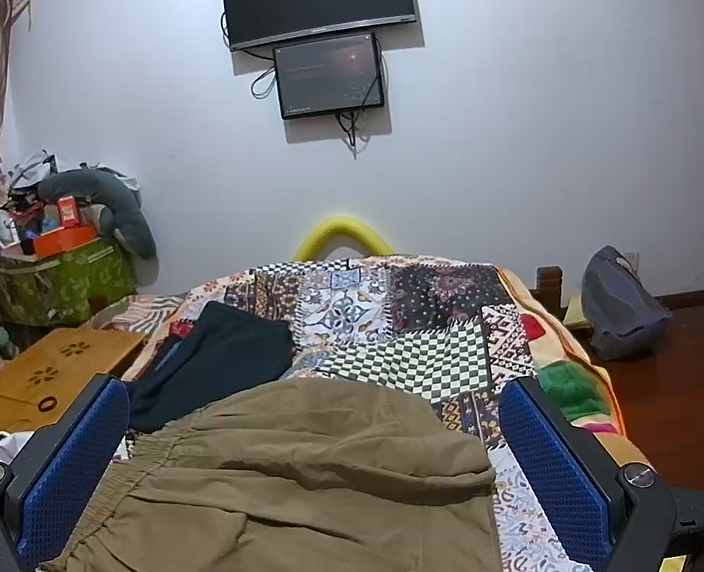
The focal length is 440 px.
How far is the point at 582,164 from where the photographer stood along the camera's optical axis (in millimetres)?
1596

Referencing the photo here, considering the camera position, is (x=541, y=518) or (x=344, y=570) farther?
(x=541, y=518)

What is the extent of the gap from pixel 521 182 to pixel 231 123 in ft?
3.96

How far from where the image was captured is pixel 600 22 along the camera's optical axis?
4.478ft

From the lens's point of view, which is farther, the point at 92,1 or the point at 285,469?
the point at 92,1

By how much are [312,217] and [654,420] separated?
151.5cm

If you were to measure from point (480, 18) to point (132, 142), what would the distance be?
158.7 cm

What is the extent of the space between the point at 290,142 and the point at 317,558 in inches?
63.95

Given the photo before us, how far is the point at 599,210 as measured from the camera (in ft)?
5.44

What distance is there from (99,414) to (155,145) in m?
1.96

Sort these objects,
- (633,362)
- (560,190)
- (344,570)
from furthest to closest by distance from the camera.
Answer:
(560,190) → (633,362) → (344,570)

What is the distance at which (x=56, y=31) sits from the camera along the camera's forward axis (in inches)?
62.27

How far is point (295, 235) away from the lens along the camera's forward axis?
72.42 inches

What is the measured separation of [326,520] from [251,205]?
161.2 centimetres

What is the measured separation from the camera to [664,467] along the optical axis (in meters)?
0.97

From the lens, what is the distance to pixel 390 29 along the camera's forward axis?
4.906ft

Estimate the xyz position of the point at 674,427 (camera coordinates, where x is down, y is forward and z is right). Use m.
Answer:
(0.469, 1.095, 1.047)

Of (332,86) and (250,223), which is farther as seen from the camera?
(250,223)

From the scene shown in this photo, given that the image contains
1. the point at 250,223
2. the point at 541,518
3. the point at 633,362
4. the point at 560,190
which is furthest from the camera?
the point at 250,223

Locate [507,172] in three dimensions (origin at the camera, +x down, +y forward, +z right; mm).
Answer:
(-442, 1651, 626)

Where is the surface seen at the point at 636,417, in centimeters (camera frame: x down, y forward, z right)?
(44.1, 118.8, 93.7)

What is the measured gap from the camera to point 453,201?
1718 millimetres

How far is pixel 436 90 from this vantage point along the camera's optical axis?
156.6cm
